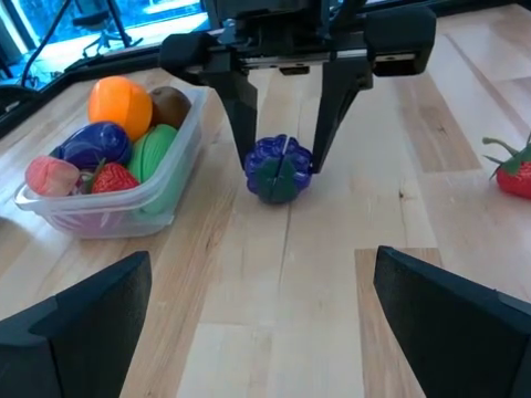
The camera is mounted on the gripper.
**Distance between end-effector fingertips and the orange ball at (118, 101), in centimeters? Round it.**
roughly 22 centimetres

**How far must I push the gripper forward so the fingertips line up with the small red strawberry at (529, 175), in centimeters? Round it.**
roughly 10 centimetres

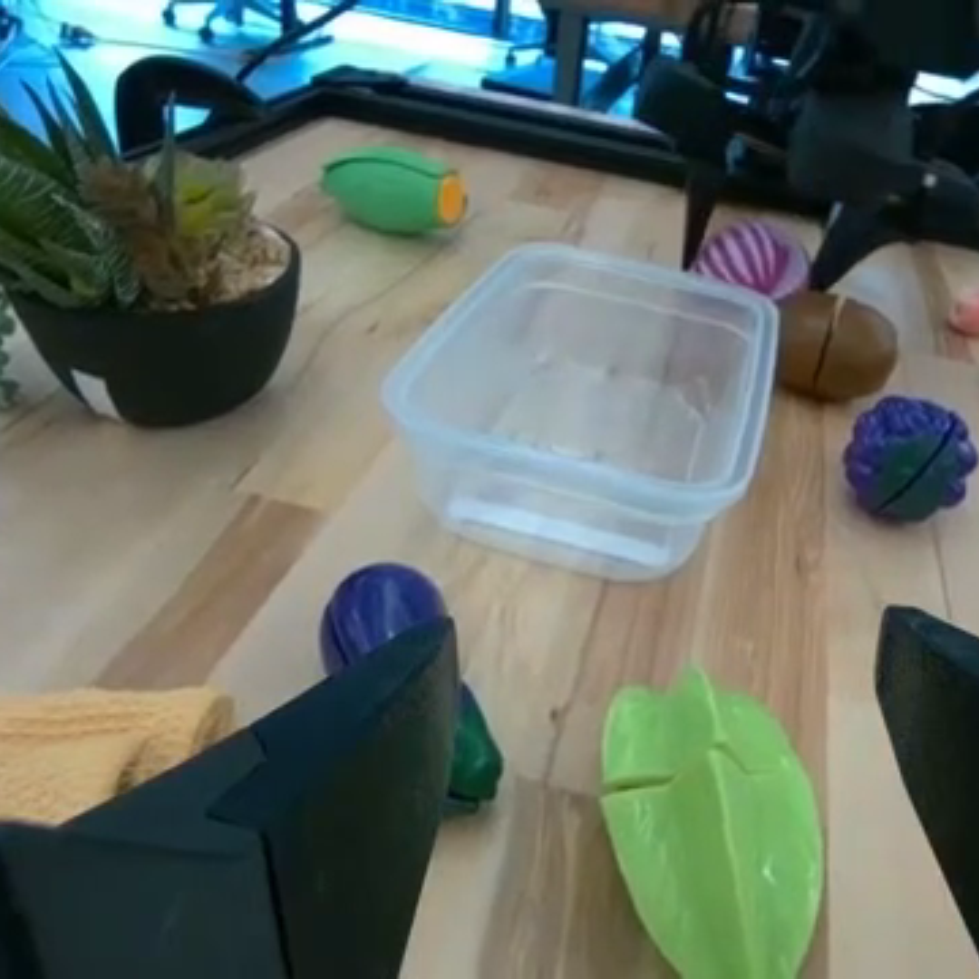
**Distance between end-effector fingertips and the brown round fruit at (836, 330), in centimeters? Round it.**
roughly 33 centimetres

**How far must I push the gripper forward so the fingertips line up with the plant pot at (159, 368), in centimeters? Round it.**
roughly 21 centimetres

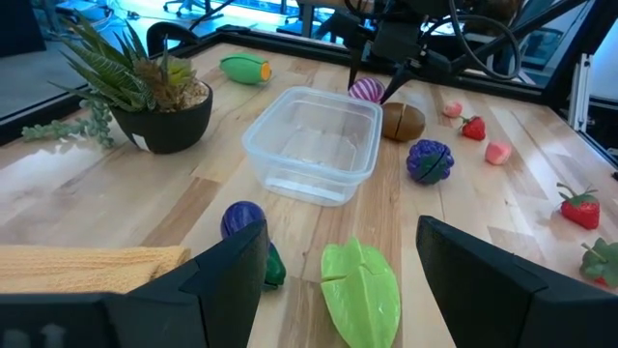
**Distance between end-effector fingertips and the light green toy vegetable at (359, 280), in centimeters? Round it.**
roughly 10 centimetres

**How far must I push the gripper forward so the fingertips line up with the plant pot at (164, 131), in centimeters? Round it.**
roughly 21 centimetres

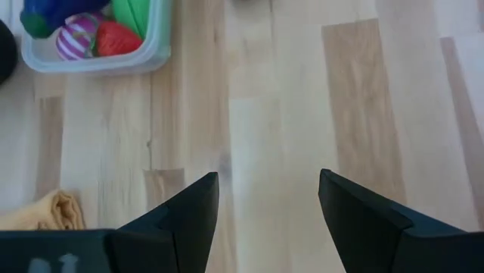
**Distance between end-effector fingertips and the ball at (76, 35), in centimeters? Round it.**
roughly 20 centimetres

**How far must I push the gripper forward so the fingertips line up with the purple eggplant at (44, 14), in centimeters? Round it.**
roughly 12 centimetres

